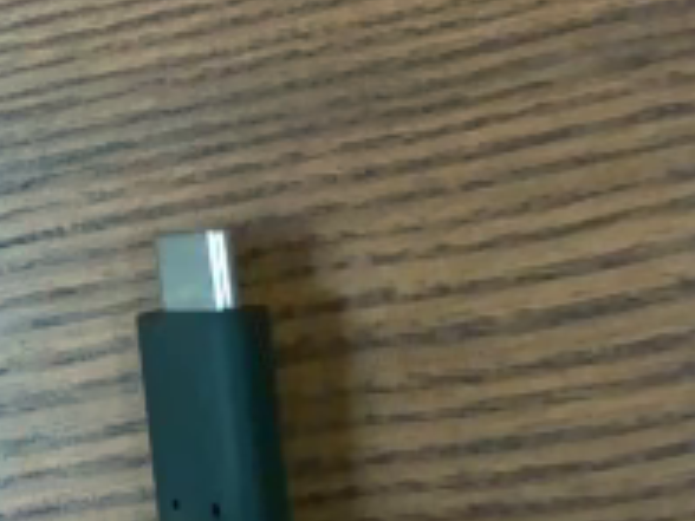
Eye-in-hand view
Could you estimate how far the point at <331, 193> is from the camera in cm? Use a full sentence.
From where the picture was taken, the point at <331, 193> is about 9.9cm away.
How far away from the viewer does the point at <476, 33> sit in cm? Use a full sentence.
The point at <476, 33> has a depth from the camera of 9.7cm.
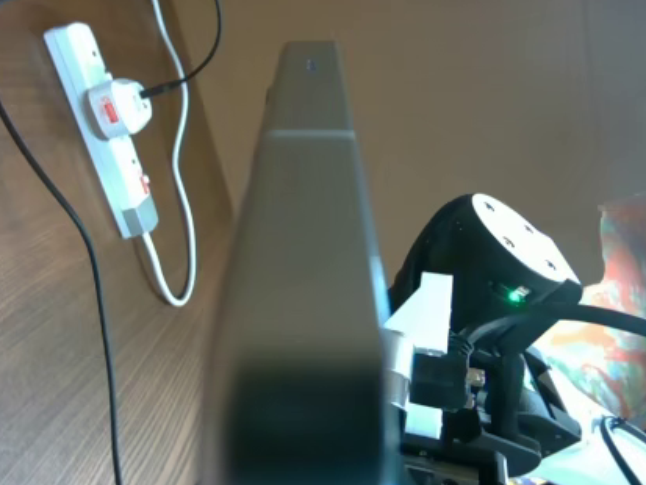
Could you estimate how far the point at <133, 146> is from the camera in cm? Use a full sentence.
From where the picture was taken, the point at <133, 146> is about 56.7cm away.
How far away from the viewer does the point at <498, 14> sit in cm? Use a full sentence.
The point at <498, 14> has a depth from the camera of 80.9cm.
